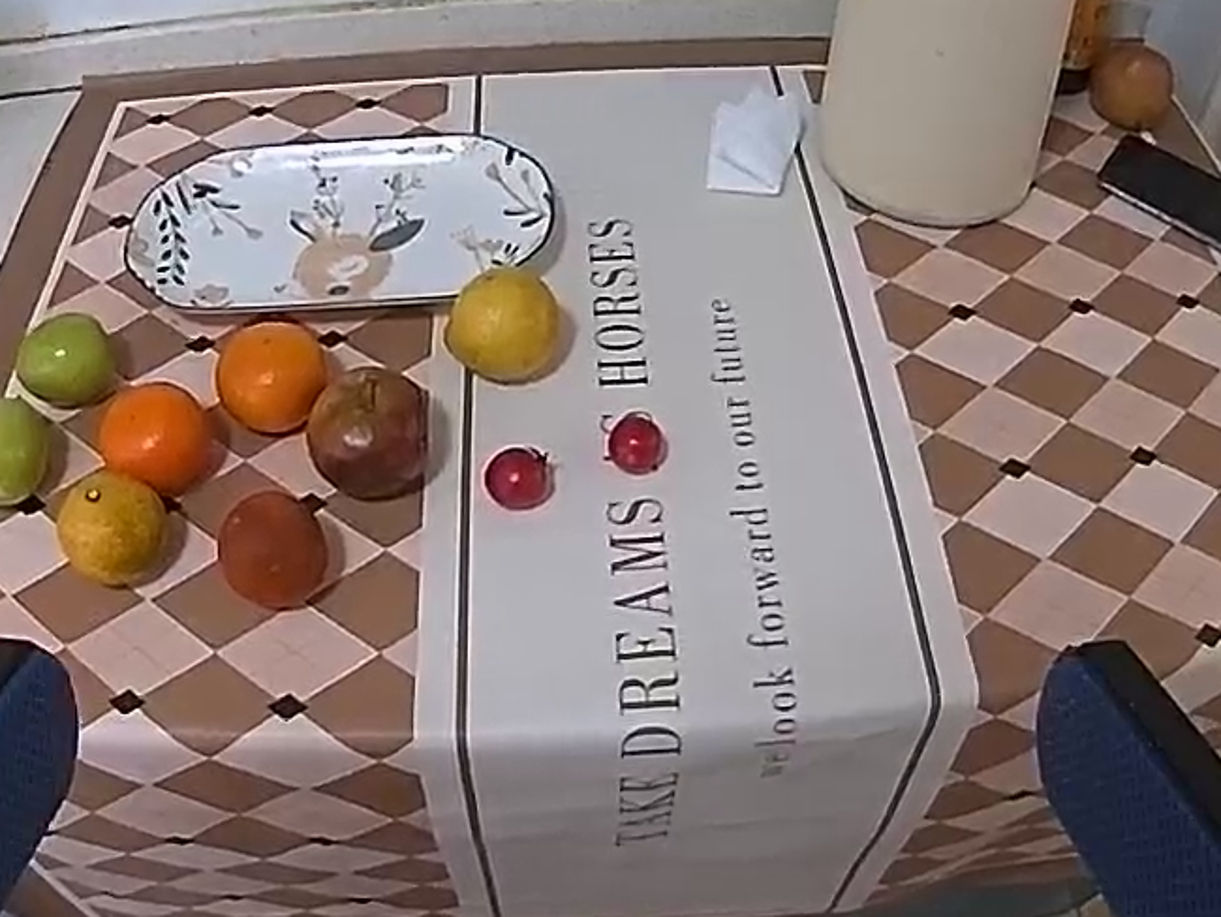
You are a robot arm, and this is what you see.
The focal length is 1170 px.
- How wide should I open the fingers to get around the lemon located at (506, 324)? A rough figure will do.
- 6 centimetres
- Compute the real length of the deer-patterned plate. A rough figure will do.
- 28 centimetres
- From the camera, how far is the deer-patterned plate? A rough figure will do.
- 76 centimetres
